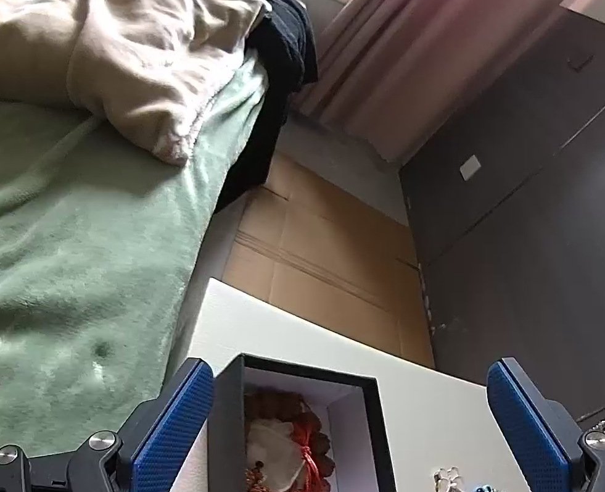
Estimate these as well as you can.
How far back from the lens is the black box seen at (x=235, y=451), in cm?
17.7 centimeters

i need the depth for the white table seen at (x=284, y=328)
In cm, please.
31.5 centimeters

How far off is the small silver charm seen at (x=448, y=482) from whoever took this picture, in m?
0.285 meters

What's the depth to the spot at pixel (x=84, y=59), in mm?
272 millimeters

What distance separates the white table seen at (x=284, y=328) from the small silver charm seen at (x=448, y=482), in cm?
21.2 centimeters

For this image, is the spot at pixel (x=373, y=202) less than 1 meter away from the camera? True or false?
false

